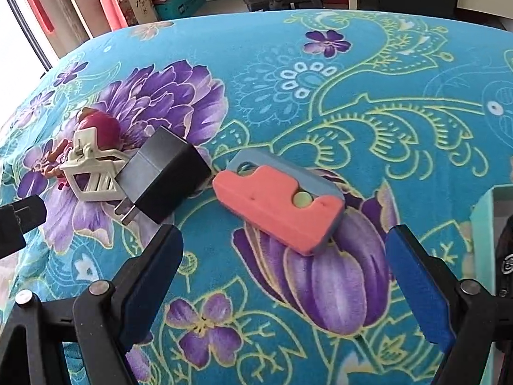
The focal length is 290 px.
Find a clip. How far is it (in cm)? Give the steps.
Position in the image: (292, 204)
Edges: (259, 228), (297, 166)
Span in pixels = sqrt((297 - 259)**2 + (228 - 166)**2) = 73 px
True span ~ 3.9 cm
Depth = focal length * true span / span in pixels = 290 * 3.9 / 73 = 15.5 cm
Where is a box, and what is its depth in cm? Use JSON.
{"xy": [174, 2], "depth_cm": 128.2}
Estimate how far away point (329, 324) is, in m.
0.119
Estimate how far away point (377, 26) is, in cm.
25.7
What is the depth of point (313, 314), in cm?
12.4
